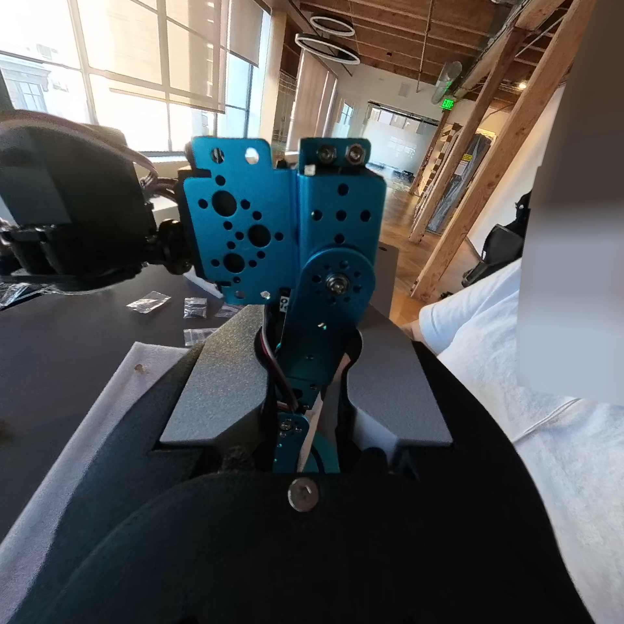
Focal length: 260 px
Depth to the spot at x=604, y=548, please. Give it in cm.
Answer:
Around 17cm.
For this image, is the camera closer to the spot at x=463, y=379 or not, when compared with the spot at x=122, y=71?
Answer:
Yes.
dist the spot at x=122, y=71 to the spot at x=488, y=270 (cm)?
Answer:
Around 494cm.
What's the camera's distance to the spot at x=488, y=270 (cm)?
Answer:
Around 276cm.
